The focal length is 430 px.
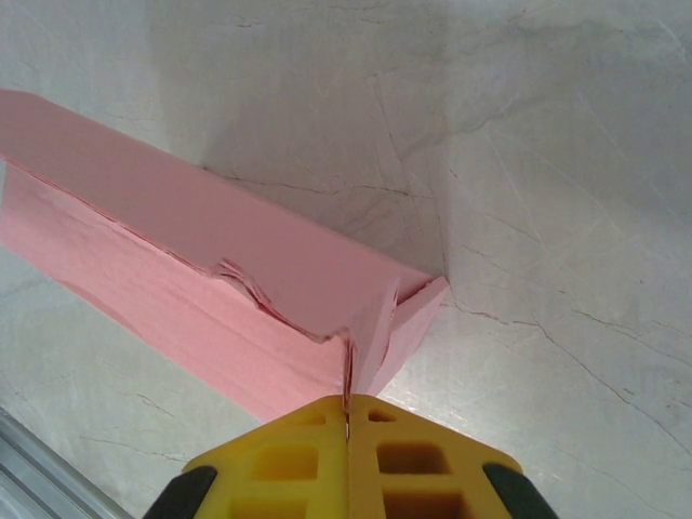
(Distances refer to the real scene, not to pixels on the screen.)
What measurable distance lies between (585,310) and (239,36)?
0.714ft

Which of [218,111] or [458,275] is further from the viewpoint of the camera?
[218,111]

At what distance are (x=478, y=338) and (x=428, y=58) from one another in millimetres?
129

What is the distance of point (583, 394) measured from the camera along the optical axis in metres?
0.180

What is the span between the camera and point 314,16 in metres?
0.210

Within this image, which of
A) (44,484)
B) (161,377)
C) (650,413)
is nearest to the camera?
(650,413)

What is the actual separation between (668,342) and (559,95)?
0.108 metres

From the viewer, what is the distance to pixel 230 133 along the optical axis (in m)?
0.235

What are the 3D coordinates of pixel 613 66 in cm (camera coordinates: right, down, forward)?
(10.6, -7.6, 16.4)

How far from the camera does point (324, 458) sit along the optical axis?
66mm

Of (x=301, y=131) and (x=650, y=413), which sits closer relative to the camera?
(x=650, y=413)

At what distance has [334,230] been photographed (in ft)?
0.711

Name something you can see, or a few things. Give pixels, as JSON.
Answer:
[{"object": "paper box", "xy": [195, 260]}]

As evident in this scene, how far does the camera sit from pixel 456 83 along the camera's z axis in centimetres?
18.7

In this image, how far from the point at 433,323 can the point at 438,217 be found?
50 mm

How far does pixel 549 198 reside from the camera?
17.8 centimetres

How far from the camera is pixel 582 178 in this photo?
172 millimetres

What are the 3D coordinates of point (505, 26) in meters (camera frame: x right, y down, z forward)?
(0.069, -0.099, 0.177)
